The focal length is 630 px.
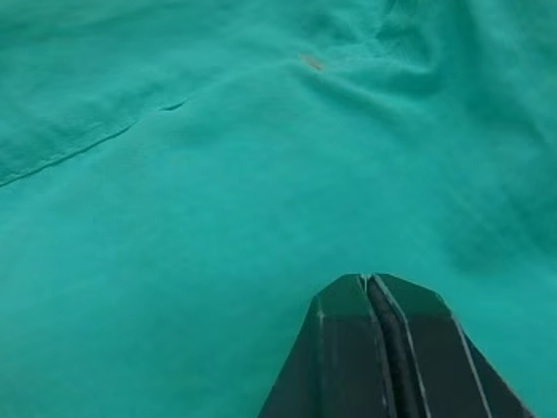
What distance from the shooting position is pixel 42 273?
0.103 meters

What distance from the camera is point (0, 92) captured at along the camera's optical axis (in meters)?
0.126

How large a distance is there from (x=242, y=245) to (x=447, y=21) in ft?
0.199

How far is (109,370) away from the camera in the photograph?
3.64 inches

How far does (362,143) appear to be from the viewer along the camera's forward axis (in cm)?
11.6

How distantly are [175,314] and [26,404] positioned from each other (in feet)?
0.080

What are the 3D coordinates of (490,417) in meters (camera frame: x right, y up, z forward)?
(0.021, -0.021, 0.062)

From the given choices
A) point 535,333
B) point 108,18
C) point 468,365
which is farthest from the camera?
point 108,18

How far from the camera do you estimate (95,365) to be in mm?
93

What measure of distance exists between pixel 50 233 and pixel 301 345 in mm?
56

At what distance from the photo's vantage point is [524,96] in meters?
0.113

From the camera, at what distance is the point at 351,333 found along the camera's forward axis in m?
0.071

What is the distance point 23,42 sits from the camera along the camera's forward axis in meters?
0.129

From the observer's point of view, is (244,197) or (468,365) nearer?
(468,365)

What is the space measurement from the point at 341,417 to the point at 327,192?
2.16 inches

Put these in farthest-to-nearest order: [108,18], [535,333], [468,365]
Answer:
[108,18] → [535,333] → [468,365]

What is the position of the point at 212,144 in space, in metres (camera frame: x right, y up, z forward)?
(-0.012, 0.012, 0.117)

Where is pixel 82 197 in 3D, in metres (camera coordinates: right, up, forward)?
(-0.035, 0.002, 0.113)

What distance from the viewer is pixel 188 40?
13.2 cm

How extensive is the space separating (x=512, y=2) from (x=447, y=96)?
22 millimetres

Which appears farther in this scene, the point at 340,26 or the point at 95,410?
the point at 340,26

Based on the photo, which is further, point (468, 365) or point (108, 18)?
point (108, 18)

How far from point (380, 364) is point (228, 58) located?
0.267ft
